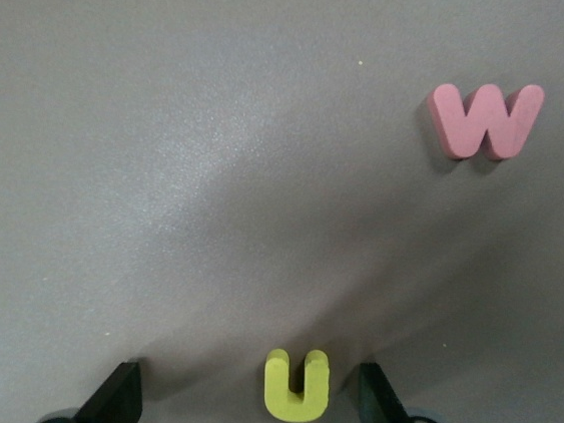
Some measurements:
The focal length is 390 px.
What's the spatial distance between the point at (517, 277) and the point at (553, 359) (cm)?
3.3 centimetres

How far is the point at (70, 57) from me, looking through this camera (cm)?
13.9 centimetres

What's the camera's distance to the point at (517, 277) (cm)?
13.8 centimetres

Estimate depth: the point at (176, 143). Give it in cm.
13.9 centimetres

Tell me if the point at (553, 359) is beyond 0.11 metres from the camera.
yes

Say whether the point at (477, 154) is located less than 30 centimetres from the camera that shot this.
yes

